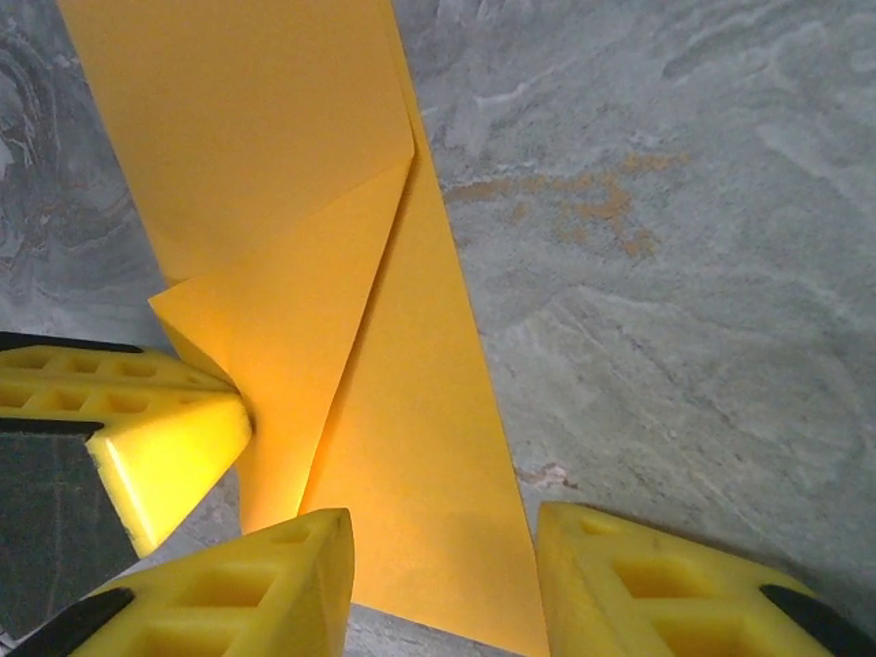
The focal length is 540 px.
Prompt: How far apart are the fingertips and the paper at pixel (411, 411)?
[A] 0.040 m
[B] 0.027 m
Response: [B]

